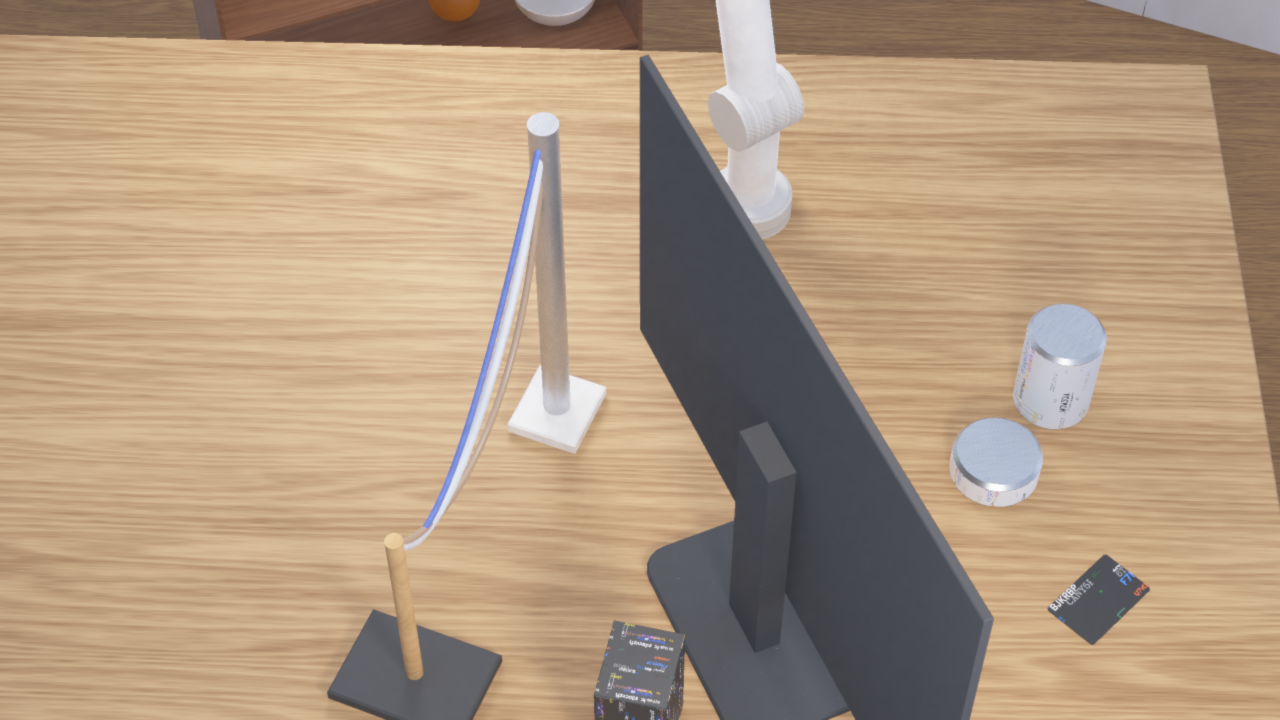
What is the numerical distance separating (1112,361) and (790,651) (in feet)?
1.55

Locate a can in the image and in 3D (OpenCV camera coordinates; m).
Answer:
(995, 462), at (0.333, 0.096, 2.109)

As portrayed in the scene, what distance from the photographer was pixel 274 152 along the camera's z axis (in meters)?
2.40

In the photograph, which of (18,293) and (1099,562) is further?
(18,293)

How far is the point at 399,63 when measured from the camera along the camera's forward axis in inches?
97.55

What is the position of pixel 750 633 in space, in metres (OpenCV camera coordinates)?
(0.098, 0.244, 2.005)

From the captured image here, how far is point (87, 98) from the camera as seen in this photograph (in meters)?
2.44

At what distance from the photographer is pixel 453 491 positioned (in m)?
1.93

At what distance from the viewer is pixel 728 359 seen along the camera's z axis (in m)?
1.89

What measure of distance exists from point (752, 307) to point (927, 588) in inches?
11.51

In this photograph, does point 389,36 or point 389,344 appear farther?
point 389,36

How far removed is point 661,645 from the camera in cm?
188.8

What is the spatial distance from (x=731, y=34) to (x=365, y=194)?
456 mm

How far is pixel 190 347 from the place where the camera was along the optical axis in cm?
223.7

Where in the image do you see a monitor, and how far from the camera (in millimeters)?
[792, 480], 1812 millimeters

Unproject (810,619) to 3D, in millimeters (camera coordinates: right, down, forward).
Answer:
(145, 220, 1909)

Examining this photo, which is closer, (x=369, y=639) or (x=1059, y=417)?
(x=369, y=639)

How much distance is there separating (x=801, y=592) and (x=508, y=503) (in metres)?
0.34

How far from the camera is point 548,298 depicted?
6.645 feet
